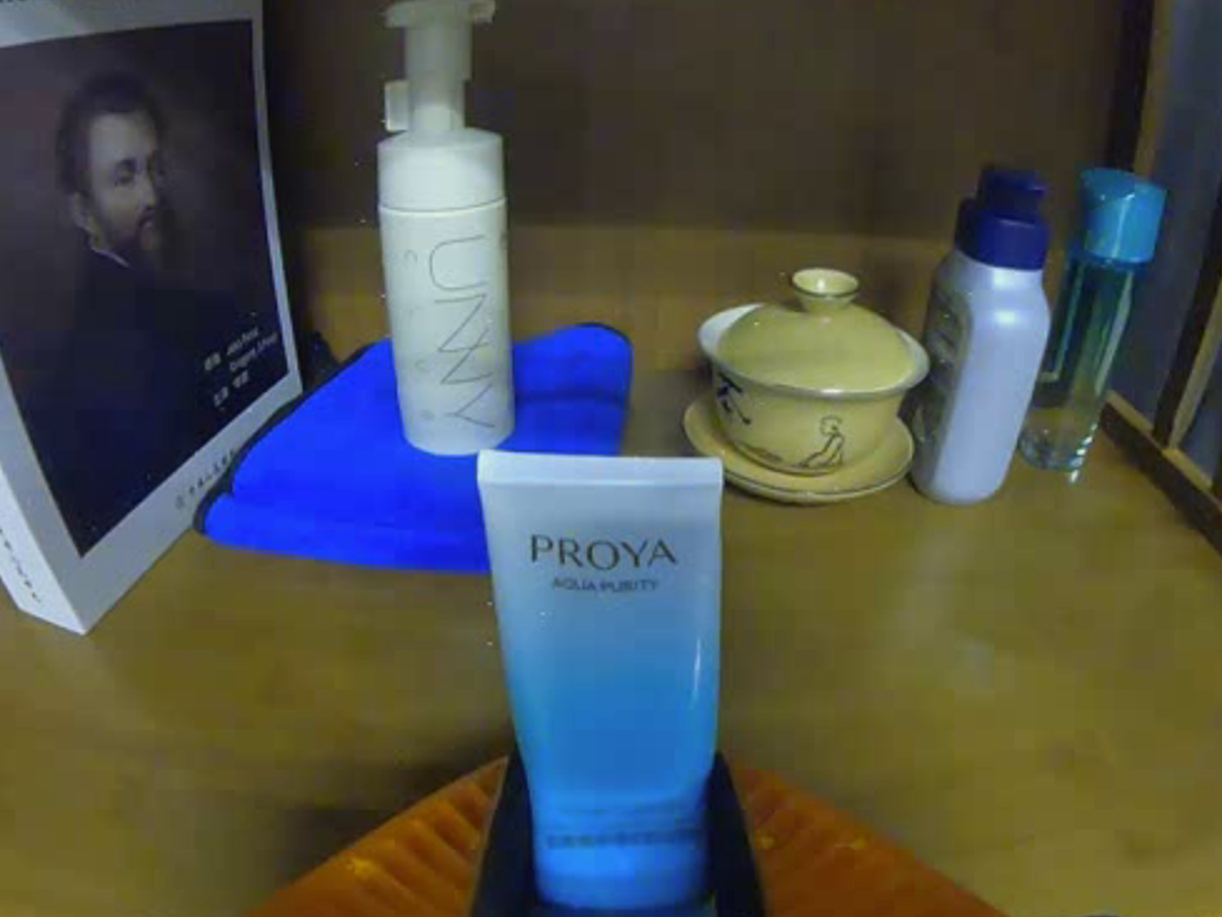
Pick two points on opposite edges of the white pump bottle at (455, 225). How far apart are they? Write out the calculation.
Actual size ≈ 4.1 cm
Opposite edges: (377, 231), (505, 222)
Size in the image = √((505 - 377)² + (231 - 222)²) = 128 px
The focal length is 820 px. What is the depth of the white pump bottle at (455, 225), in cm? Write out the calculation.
Distance from the camera = focal length × actual size / size in the image = 820 × 4.1 / 128 = 26.3 cm
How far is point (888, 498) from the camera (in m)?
0.291
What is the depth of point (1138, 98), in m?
0.295
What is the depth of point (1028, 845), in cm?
15.5
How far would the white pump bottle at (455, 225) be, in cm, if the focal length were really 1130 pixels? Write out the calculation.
Distance from the camera = focal length × actual size / size in the image = 1130 × 4.1 / 128 = 36.2 cm
